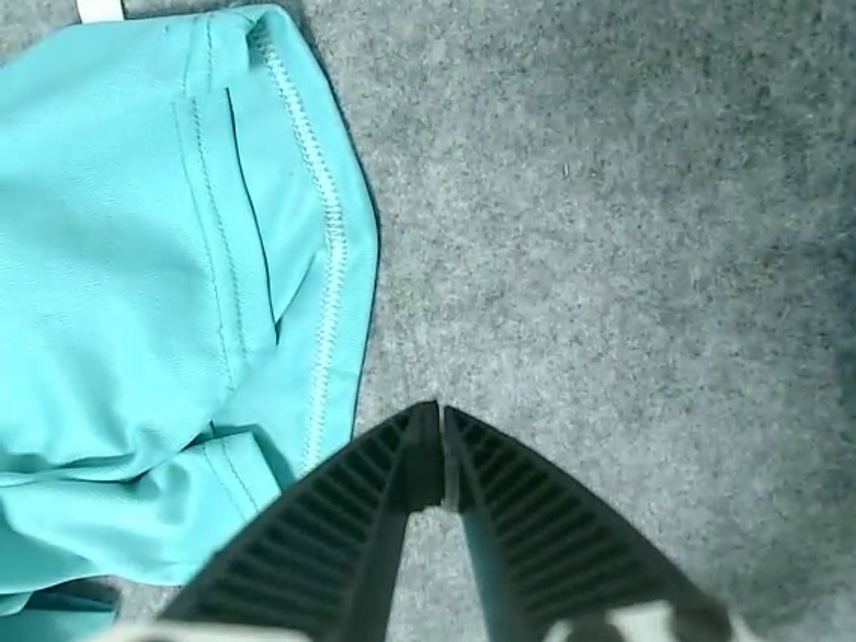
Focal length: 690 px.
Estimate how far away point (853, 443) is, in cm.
23.5
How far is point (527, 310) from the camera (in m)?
0.22
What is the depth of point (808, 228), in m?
0.21
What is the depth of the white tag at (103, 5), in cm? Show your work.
Real size ≈ 1.2 cm
Endpoints: (77, 8), (121, 4)
Size in the image = sqrt((121 - 77)^2 + (8 - 4)^2) = 44 px
Distance from the camera = focal length * real size / size in the image = 690 * 1.2 / 44 = 18.8 cm
